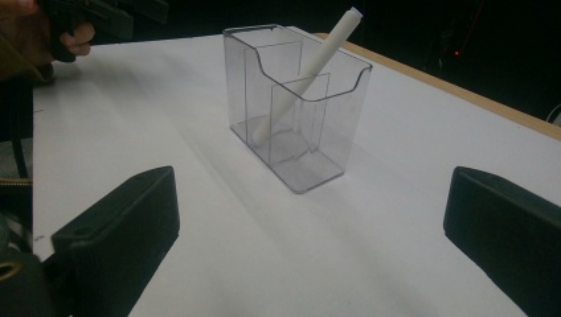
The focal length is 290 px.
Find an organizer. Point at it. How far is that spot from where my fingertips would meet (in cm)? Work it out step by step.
Where the fingertips would meet: at (302, 175), depth ≈ 11.2 cm
Organizer: at (298, 138), depth ≈ 20.8 cm
Forward = object depth - fingertip depth = 20.8 - 11.2 = 9.6 cm
Right of the fingertips ≈ 0.4 cm
Down from the fingertips ≈ -2.1 cm
Total distance = √(forward² + right² + down²) = √(9.6² + 0.4² + (-2.1)²) = 9.8 cm
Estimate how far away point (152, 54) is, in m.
0.477
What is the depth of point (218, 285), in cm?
17.3
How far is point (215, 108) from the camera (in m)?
0.349
